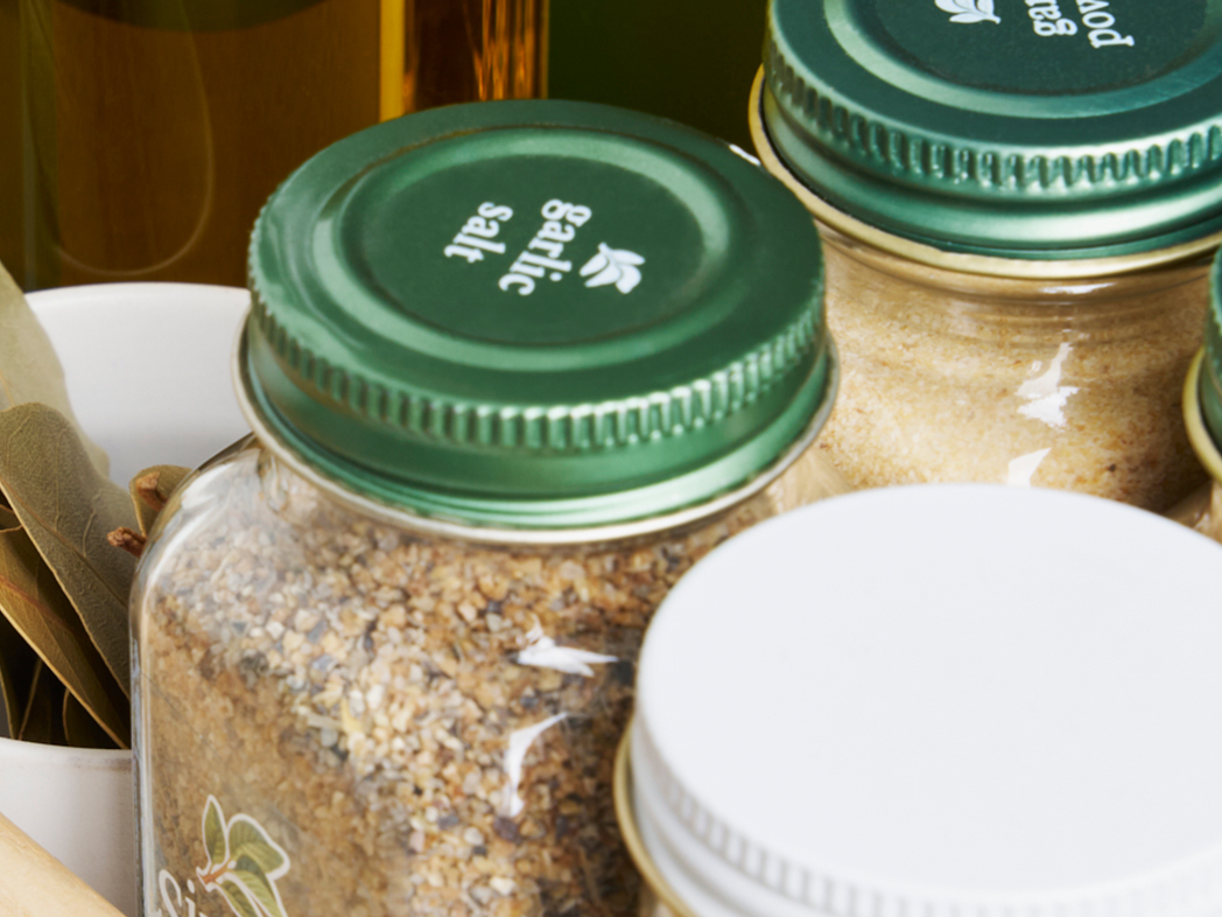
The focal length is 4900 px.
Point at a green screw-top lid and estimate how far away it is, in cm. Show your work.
Pixel: (536, 317)
Edges: (255, 307), (822, 329)
Size in the image = sqrt((822 - 255)^2 + (329 - 307)^2) = 567 px
Physical size ≈ 4.0 cm
Distance from the camera = focal length * physical size / size in the image = 4900 * 4.0 / 567 = 34.6 cm
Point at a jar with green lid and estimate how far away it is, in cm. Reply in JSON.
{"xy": [449, 699], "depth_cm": 34.8}
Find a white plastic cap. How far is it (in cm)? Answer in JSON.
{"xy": [984, 755], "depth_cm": 32.5}
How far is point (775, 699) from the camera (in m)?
0.329
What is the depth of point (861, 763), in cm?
32.4
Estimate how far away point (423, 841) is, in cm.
35.0
